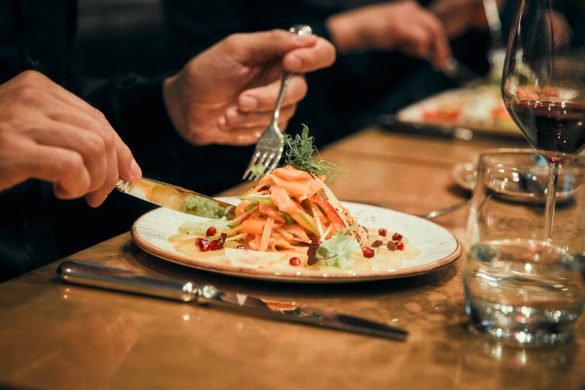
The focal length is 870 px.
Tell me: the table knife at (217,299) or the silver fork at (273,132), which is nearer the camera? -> I'd say the table knife.
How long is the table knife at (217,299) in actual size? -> I make the table knife at (217,299) about 19.9 cm.
